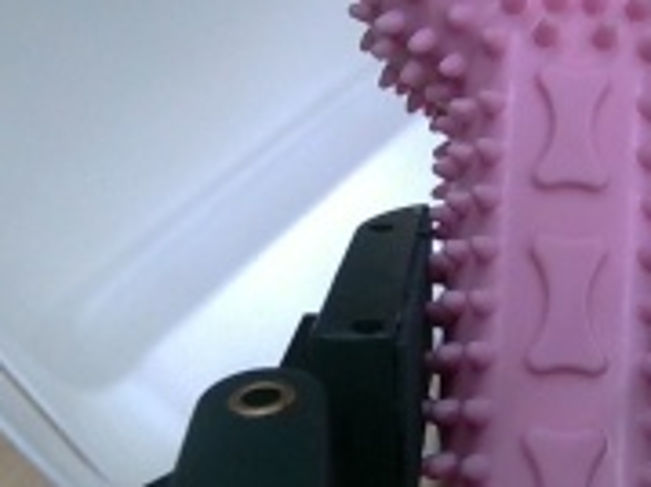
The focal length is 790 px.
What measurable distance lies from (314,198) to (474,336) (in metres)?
0.295

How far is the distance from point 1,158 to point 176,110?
71 millimetres

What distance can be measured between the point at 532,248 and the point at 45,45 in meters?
0.246

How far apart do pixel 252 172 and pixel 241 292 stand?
0.197 ft

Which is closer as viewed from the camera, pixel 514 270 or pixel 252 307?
pixel 514 270

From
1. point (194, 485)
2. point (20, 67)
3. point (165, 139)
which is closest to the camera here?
point (194, 485)

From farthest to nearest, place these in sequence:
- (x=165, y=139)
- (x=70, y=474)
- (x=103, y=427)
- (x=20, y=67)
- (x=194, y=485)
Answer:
(x=165, y=139) → (x=103, y=427) → (x=20, y=67) → (x=70, y=474) → (x=194, y=485)

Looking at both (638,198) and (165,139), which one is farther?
(165,139)

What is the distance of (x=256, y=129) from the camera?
377 mm

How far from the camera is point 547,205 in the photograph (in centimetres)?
7.9

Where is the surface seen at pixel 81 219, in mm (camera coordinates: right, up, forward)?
(-94, 10, 337)

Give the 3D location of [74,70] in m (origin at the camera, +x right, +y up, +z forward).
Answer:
(-0.086, 0.061, 0.299)

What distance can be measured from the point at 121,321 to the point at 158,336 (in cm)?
1.6

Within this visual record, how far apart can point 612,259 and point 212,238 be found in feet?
0.979

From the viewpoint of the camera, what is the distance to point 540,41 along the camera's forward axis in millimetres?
81

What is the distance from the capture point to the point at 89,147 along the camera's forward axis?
32.2 cm

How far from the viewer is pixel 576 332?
0.247ft

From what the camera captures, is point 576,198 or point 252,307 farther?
point 252,307

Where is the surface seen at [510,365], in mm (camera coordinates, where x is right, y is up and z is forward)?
(18, -12, 77)

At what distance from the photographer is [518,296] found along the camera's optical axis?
0.078 m

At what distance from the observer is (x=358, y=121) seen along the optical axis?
15.33 inches

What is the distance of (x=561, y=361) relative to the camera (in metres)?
0.075

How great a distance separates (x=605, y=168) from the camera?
7.8 centimetres
